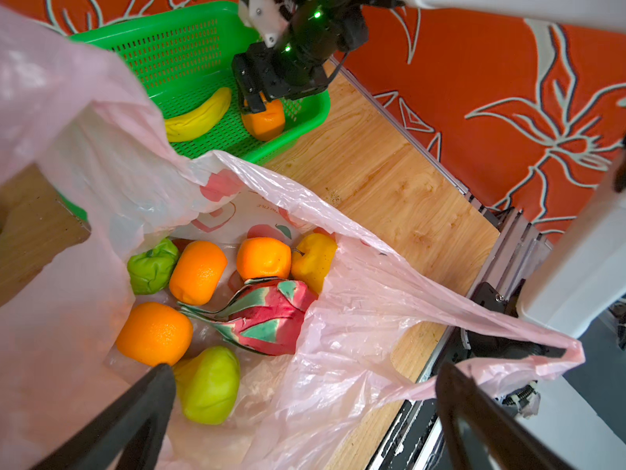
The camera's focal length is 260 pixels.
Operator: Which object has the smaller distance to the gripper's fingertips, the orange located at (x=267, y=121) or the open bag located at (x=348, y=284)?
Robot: open bag
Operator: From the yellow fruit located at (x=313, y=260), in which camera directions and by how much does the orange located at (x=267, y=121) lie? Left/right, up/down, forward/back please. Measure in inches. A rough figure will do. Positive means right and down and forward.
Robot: -3, -8, 3
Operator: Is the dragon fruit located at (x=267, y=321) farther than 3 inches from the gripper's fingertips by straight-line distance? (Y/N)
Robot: Y
